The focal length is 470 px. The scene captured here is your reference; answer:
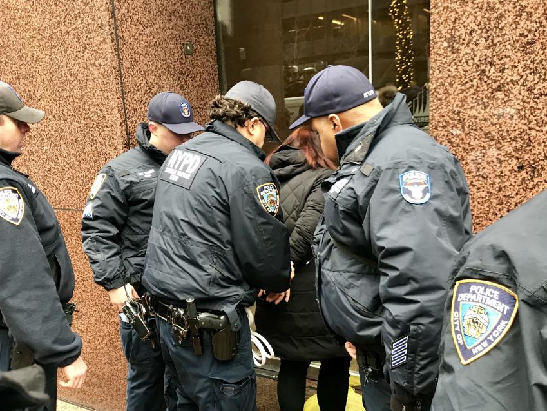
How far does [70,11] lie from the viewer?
11.7 ft

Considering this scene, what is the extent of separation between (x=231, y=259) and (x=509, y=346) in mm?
1529

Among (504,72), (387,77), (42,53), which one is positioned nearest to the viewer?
(504,72)

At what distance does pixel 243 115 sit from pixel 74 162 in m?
1.96

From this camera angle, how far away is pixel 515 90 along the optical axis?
2118 mm

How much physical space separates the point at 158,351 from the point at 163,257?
94cm

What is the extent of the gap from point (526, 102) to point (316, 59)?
1.77 metres

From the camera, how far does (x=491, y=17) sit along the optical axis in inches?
83.5

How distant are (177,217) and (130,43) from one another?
1.85 meters

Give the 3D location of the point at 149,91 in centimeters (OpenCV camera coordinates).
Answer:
(-96, -88, 364)

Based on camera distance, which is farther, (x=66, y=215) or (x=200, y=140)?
(x=66, y=215)

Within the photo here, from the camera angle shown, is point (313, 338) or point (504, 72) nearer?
point (504, 72)

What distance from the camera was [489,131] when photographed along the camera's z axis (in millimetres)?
2206

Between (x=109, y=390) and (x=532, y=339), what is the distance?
3897 mm

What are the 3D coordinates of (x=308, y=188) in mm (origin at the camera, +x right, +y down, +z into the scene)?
(203, -101, 2707)

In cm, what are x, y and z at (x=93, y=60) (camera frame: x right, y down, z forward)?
(-135, -108, 353)

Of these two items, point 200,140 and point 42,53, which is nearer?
point 200,140

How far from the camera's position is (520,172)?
216 centimetres

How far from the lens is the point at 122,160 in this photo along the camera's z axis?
3.08 metres

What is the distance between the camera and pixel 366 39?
327 centimetres

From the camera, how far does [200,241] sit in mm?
2262

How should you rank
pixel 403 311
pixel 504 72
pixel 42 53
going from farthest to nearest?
pixel 42 53, pixel 504 72, pixel 403 311

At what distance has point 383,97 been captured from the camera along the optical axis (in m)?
3.27
